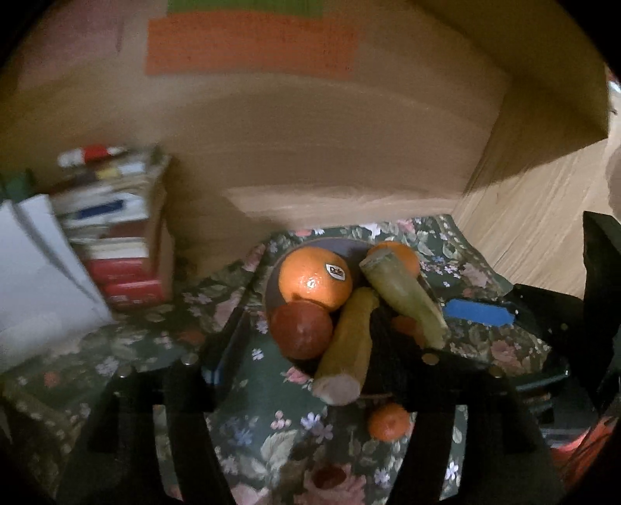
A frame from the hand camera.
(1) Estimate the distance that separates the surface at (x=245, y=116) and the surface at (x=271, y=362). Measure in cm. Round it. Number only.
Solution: 23
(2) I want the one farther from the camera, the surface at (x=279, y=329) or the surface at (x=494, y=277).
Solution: surface at (x=494, y=277)
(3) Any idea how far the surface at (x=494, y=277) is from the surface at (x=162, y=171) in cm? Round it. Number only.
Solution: 51
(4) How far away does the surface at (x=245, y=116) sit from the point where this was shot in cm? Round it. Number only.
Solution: 20
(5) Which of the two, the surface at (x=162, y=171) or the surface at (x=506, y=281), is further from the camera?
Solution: surface at (x=506, y=281)
